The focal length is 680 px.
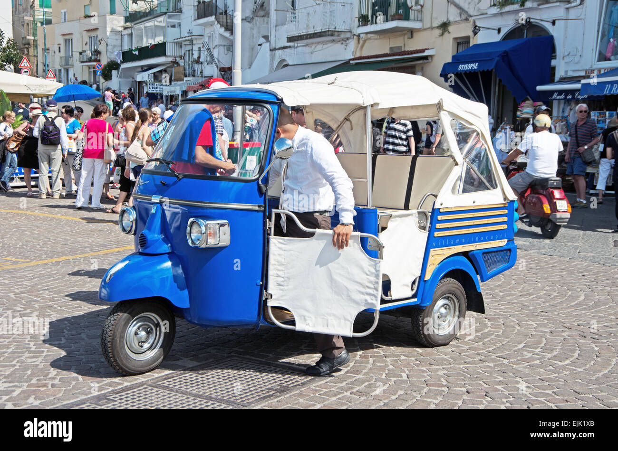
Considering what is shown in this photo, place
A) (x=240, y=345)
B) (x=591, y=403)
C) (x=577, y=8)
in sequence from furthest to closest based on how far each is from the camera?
(x=577, y=8), (x=240, y=345), (x=591, y=403)

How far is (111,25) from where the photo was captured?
60.5m

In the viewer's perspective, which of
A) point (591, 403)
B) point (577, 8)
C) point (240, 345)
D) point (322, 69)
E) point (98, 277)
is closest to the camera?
point (591, 403)

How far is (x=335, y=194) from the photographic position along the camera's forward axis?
4.64 meters

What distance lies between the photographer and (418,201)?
20.3 ft

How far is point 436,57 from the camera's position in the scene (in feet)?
76.0

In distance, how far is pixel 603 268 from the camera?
870 centimetres

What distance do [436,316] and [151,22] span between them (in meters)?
52.7

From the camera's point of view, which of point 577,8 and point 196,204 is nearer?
point 196,204

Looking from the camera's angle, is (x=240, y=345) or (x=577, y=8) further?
(x=577, y=8)

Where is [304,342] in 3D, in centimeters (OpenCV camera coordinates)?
(-3, 96, 562)

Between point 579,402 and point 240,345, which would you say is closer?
point 579,402

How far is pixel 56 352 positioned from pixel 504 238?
3.89 metres

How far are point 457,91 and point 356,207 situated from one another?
1711 cm

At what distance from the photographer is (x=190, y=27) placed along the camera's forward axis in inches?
1709

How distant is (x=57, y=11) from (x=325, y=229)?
2918 inches

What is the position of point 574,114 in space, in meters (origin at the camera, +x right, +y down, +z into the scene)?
(6.89, -2.89, 17.62)

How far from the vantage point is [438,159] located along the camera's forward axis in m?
6.04

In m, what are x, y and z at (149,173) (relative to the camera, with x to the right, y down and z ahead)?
(-1.22, -0.40, 5.21)

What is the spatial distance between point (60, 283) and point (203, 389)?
352cm

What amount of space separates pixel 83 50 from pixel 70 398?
64.8 m

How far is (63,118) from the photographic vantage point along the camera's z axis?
1423cm

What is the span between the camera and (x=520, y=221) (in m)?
12.6
